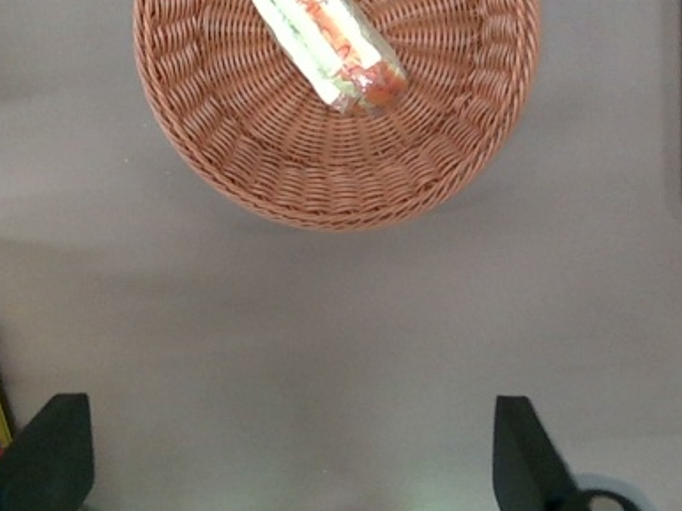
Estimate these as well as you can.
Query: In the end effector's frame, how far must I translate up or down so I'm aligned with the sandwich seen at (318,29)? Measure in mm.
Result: Go 106 millimeters up.
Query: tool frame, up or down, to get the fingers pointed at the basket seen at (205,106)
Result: It's up in the gripper's frame.
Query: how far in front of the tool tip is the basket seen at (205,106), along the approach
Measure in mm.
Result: The basket seen at (205,106): 396 millimeters.
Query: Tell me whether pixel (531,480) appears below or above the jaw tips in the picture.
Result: Pixel (531,480) appears below the jaw tips in the picture.
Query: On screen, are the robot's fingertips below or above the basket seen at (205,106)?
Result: The robot's fingertips appear below the basket seen at (205,106) in the photo.
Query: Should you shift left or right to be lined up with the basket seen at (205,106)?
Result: Left for the basket seen at (205,106).
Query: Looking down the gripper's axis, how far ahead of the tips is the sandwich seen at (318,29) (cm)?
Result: Close to 30.6 centimeters.
